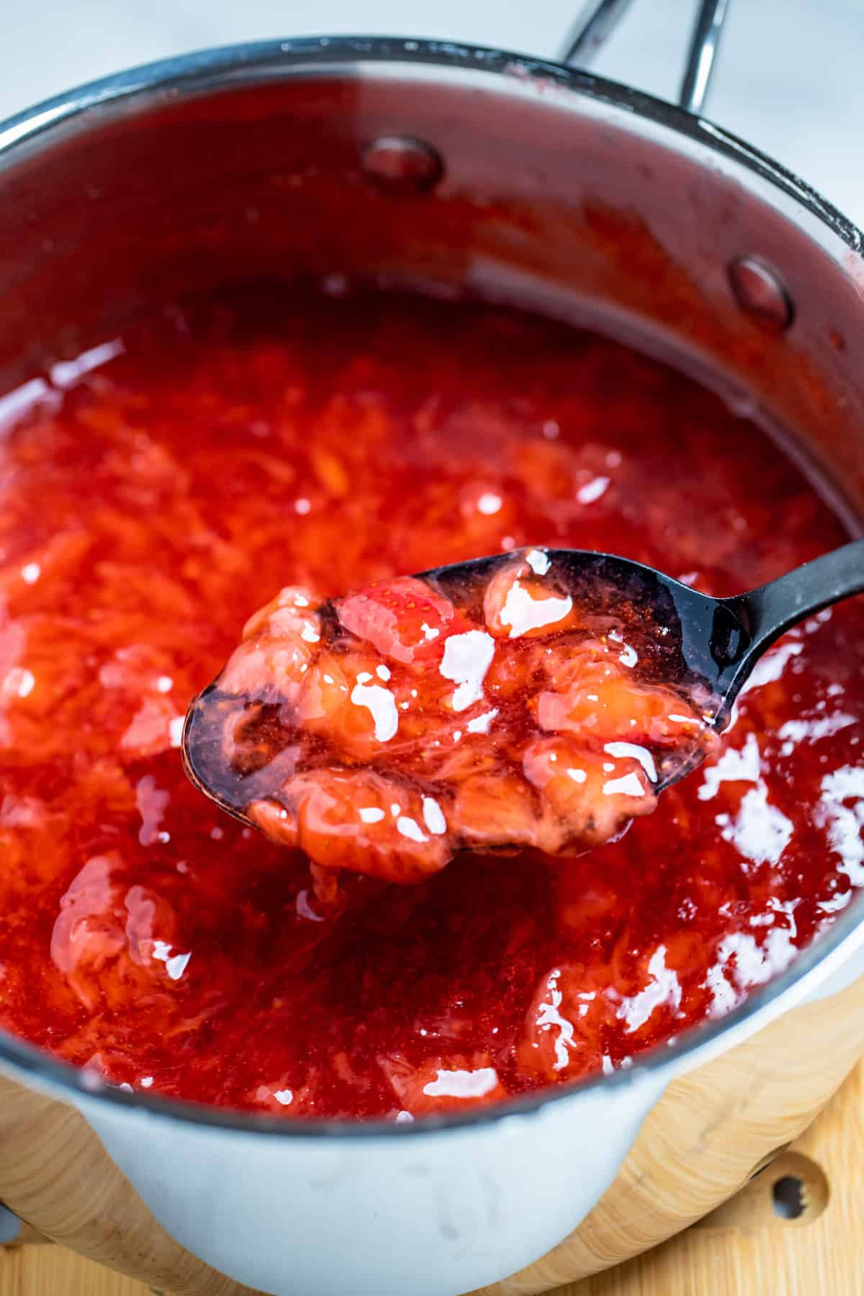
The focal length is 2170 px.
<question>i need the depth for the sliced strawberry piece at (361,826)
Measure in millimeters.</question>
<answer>Approximately 263 millimeters.</answer>
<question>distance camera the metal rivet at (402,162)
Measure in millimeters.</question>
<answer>Approximately 343 millimeters.</answer>
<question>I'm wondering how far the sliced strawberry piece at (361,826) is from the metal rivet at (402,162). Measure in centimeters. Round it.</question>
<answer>Approximately 13 centimeters.</answer>
